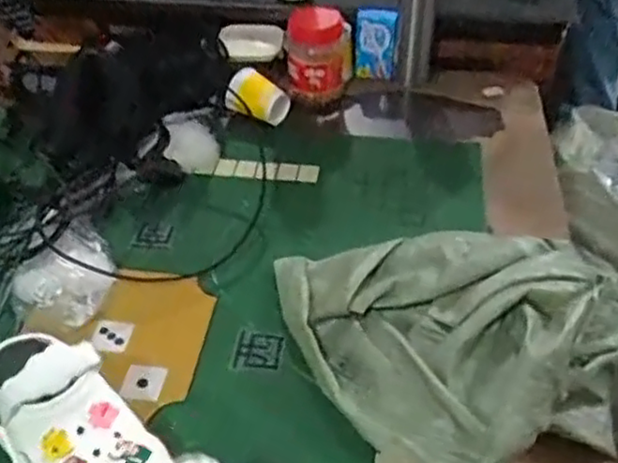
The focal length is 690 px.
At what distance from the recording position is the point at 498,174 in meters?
1.139

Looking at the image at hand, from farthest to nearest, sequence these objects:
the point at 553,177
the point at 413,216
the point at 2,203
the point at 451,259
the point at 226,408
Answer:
1. the point at 553,177
2. the point at 413,216
3. the point at 2,203
4. the point at 451,259
5. the point at 226,408

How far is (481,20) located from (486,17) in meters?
0.019

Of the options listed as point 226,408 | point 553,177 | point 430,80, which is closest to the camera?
point 226,408

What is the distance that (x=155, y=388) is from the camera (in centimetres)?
75.5

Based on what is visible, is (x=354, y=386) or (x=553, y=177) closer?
(x=354, y=386)

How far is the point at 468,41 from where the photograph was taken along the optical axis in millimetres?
1269

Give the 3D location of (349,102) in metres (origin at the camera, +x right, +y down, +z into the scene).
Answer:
(0.070, -0.225, 1.217)

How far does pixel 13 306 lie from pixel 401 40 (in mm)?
799

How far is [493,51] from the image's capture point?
130.1 cm

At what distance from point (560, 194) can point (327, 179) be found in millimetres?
395

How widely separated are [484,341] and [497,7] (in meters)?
0.811

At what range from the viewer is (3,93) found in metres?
1.160

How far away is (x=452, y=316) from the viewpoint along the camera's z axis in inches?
30.42

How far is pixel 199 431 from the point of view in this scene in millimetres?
718

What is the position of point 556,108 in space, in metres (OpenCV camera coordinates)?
(0.602, -0.299, 1.706)

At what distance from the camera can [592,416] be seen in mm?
719

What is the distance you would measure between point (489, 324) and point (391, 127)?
0.501 metres

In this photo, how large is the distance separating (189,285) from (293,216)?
0.246 m

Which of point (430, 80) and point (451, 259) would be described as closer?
point (451, 259)

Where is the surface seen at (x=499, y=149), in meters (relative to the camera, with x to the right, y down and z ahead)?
(0.313, -0.135, 1.151)

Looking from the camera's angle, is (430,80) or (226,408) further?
(430,80)

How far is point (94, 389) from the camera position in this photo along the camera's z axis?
0.626 meters
